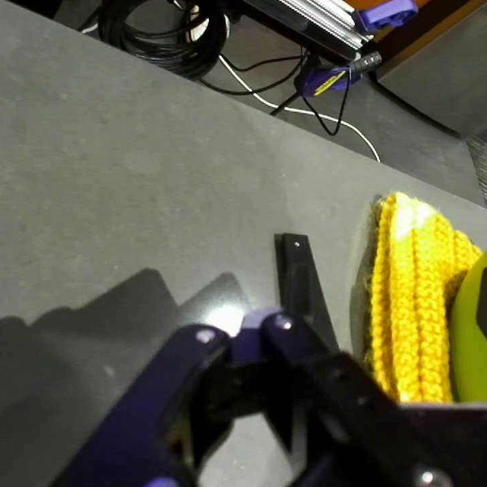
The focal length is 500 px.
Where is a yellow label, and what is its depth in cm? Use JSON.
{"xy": [333, 80], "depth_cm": 63.8}
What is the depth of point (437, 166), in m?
2.646
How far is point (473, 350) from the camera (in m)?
0.262
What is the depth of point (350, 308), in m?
0.277
